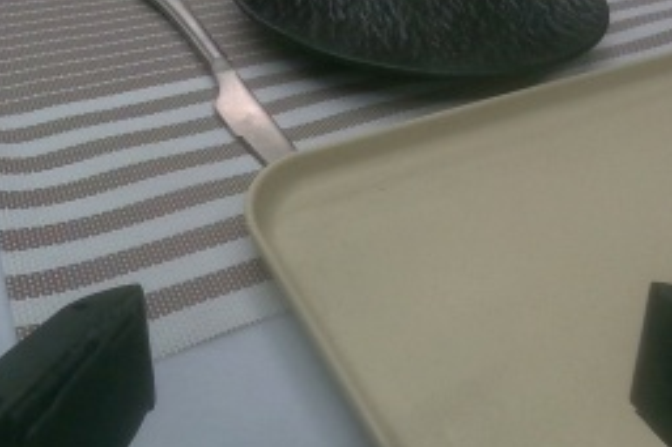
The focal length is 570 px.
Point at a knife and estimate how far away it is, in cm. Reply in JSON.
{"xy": [241, 113], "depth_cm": 25.4}
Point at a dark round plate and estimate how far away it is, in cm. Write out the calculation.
Location: (443, 19)
Edges: (254, 18), (607, 18)
Span in pixels = 607 − 254 = 353 px
True span ≈ 18.6 cm
Distance = focal length × true span / span in pixels = 570 × 18.6 / 353 = 30.0 cm
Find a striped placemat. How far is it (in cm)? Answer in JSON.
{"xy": [118, 168], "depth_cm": 22.6}
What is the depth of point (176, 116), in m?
0.253
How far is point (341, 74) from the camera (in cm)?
28.3
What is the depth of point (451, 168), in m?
0.234
